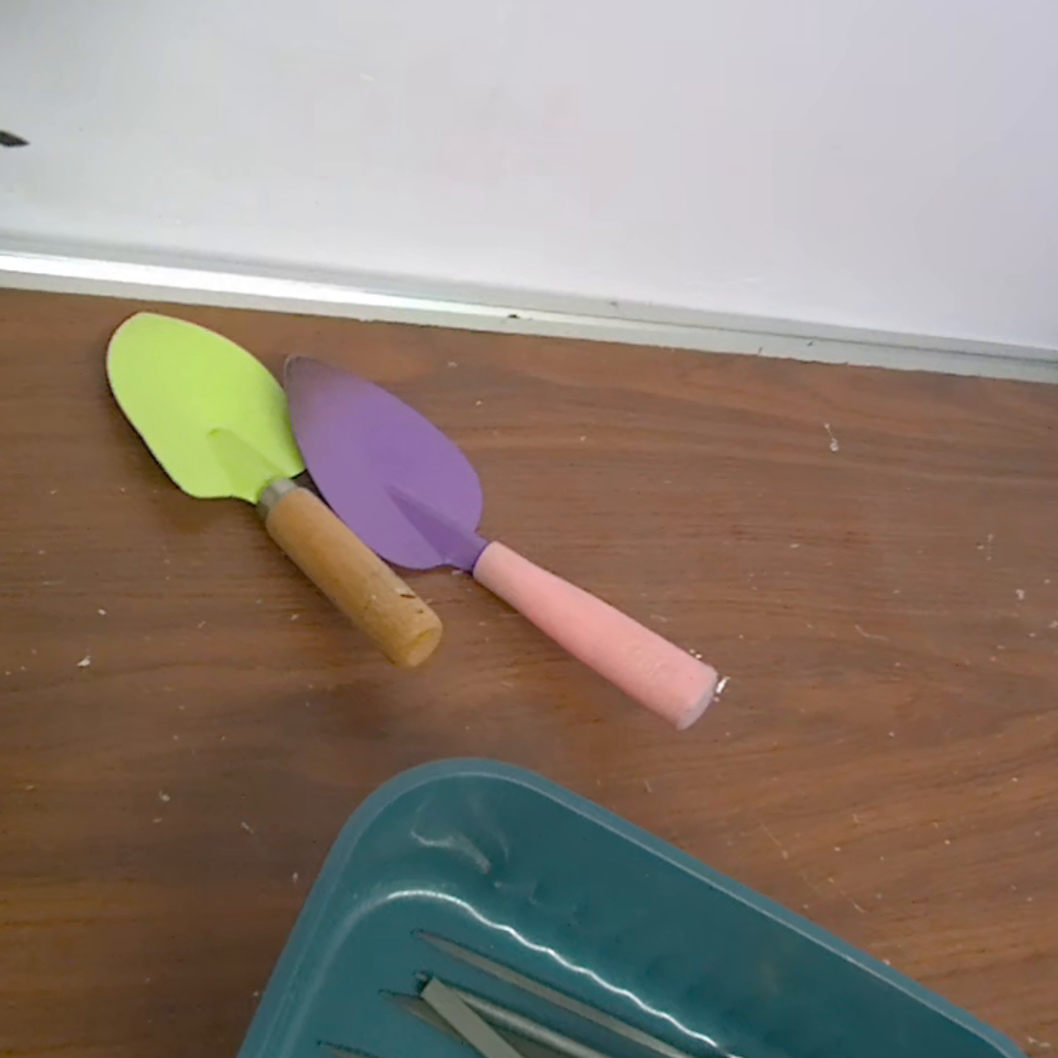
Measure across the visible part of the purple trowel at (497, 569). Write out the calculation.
Real size ≈ 20.4 cm
Opposite edges: (285, 383), (677, 727)
Apparent size = √((677 − 285)² + (727 − 383)²) = 522 px
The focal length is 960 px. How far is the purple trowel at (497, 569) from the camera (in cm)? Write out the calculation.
Depth = focal length × real size / apparent size = 960 × 20.4 / 522 = 37.5 cm
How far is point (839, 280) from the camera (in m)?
0.567
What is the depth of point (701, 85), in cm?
43.8
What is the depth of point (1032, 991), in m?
0.390
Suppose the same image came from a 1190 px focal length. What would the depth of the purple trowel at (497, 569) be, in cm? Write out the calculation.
Depth = focal length × real size / apparent size = 1190 × 20.4 / 522 = 46.5 cm
